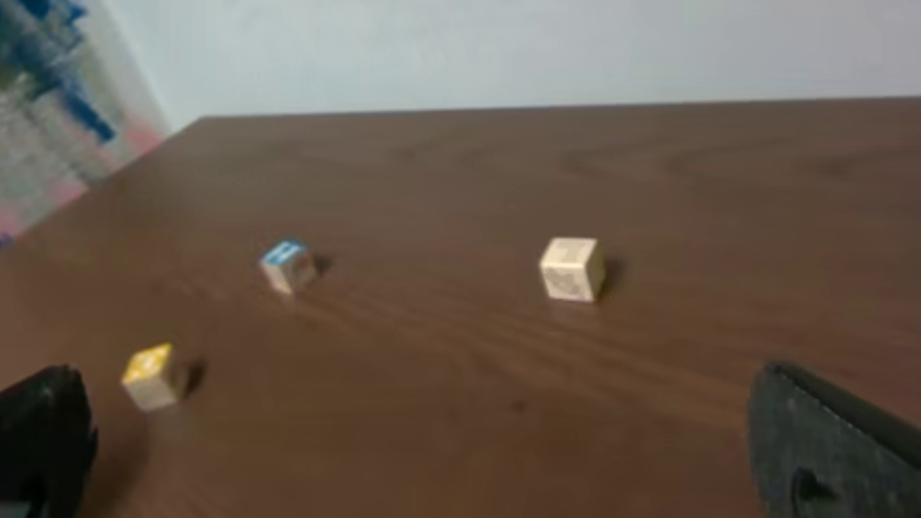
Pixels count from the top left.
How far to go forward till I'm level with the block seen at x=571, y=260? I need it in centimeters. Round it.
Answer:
~29 cm
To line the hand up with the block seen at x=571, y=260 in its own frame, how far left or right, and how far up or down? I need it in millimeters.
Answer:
100 mm right; 157 mm down
